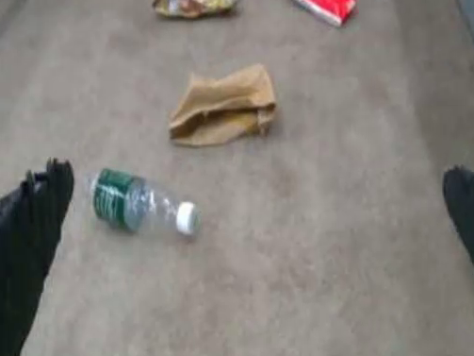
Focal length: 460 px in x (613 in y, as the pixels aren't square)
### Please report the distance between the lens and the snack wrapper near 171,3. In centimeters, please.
Depth: 106.7 cm.

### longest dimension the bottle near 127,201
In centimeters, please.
Best guess, 16.2 cm.

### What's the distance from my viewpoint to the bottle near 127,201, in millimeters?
Maybe 636 mm.

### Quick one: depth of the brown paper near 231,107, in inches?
The depth is 29.0 in.

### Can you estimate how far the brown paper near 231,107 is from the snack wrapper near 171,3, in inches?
They're about 16.5 in apart.

